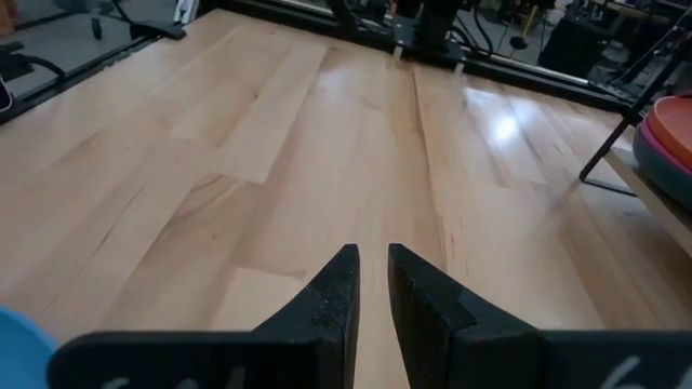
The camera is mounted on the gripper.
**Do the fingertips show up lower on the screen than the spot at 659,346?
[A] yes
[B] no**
[B]

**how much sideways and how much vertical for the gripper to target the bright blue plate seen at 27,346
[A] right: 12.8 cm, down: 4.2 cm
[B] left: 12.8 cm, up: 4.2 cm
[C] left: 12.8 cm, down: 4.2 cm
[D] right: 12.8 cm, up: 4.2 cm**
[C]

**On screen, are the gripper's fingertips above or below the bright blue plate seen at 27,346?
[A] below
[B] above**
[B]

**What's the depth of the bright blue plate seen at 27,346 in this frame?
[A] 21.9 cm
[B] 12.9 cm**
[B]

